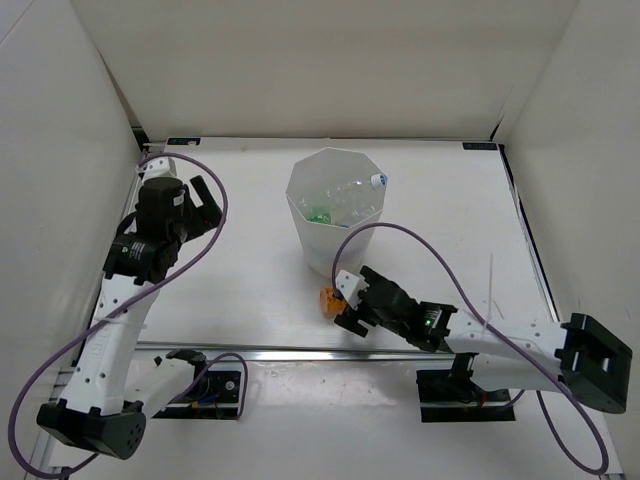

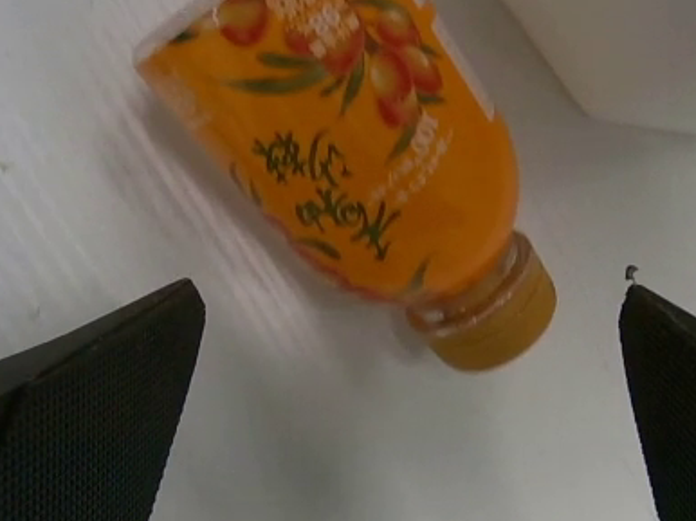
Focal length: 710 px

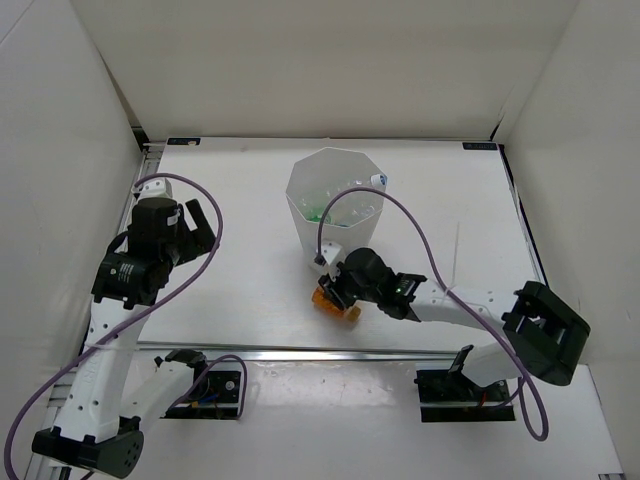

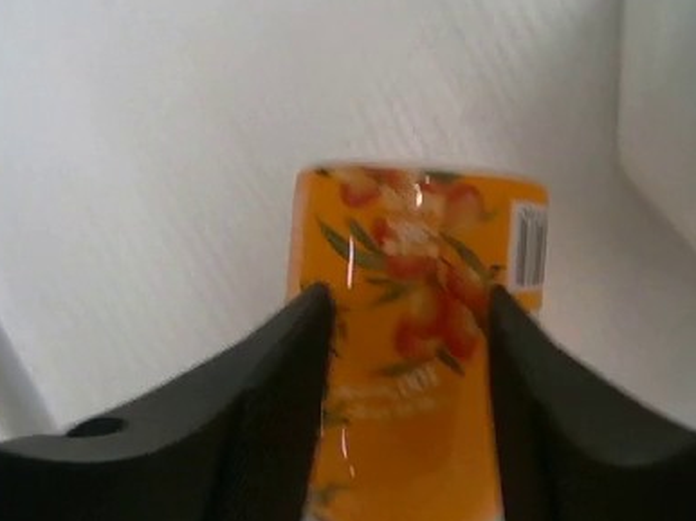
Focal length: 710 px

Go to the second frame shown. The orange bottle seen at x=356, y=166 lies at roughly 14.0 centimetres from the camera.
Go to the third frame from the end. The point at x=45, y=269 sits 18.9 centimetres from the camera.
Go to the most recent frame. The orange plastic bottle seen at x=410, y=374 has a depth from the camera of 14.0 centimetres.
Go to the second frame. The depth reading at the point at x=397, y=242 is 15.0 centimetres.
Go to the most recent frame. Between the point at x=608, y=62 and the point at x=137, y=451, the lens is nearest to the point at x=137, y=451.
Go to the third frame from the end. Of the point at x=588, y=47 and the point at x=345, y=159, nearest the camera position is the point at x=345, y=159.
